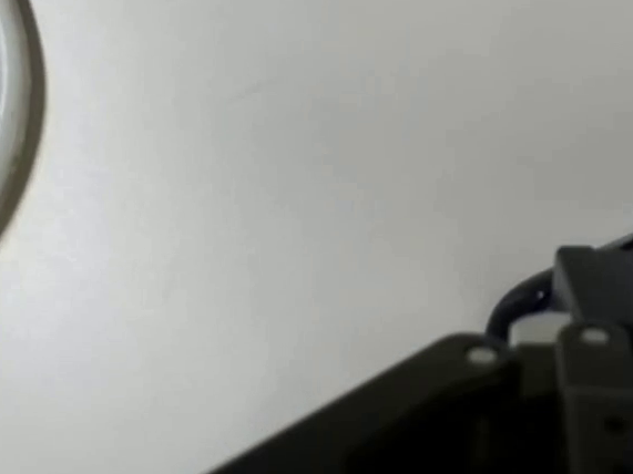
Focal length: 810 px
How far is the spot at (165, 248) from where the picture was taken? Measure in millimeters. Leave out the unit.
211

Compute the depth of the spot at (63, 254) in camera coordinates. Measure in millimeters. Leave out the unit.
211

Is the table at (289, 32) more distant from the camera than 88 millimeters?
Yes.

